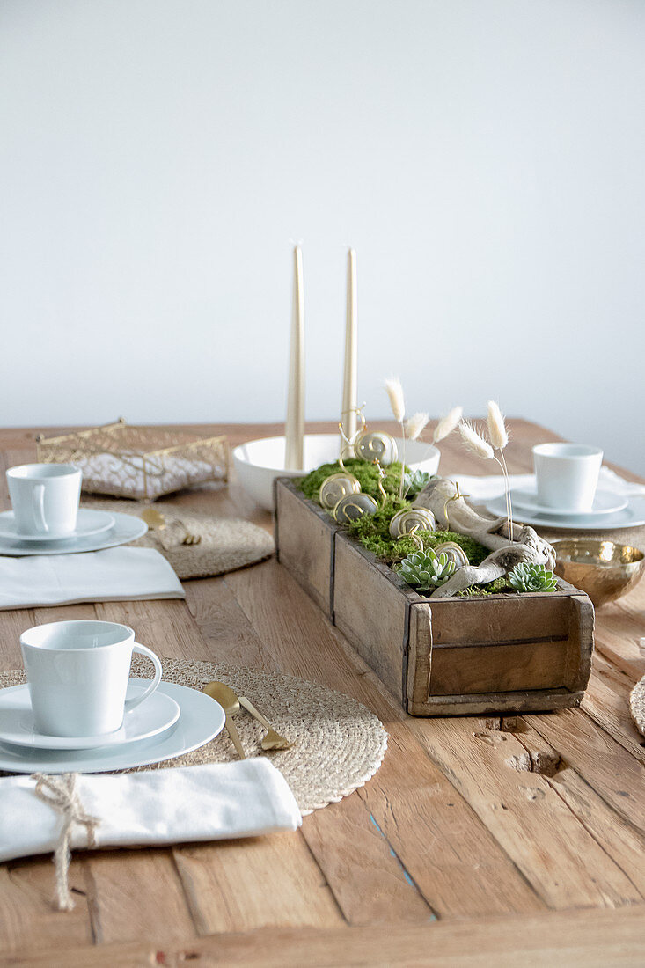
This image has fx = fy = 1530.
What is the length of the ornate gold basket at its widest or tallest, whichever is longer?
0.25 metres
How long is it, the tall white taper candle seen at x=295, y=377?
0.27 metres
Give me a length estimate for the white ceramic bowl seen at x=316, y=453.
0.26 metres
